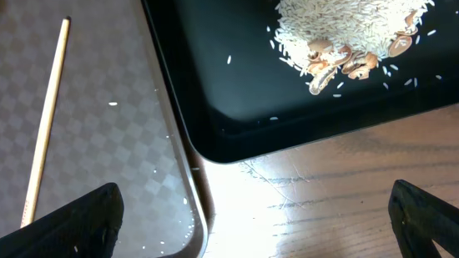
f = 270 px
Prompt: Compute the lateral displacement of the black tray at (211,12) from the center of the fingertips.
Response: 3.2 cm left

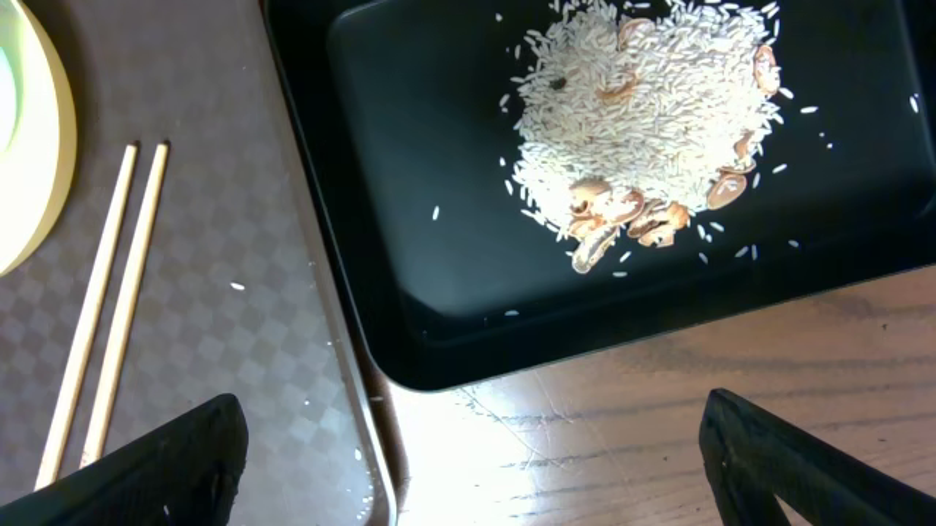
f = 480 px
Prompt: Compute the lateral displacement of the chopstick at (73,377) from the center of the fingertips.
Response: 21.1 cm left

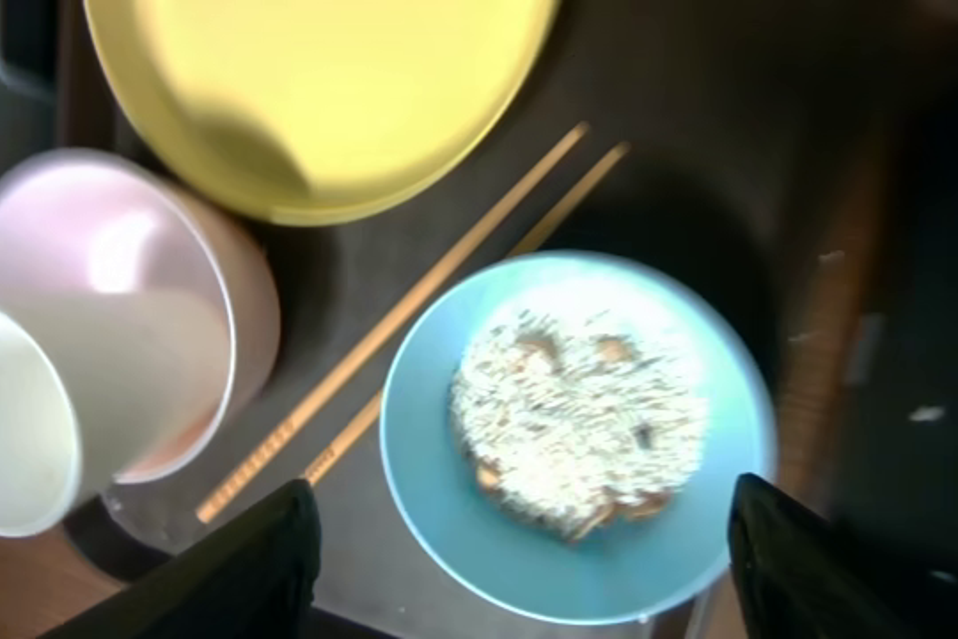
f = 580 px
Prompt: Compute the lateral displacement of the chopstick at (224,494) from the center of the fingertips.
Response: 13.5 cm left

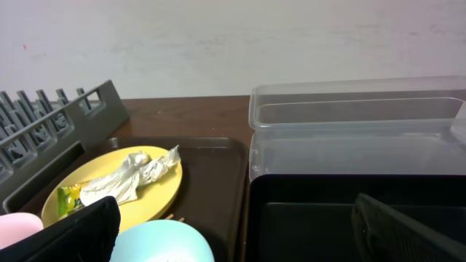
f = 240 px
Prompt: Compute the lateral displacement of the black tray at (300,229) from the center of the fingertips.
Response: 7.9 cm right

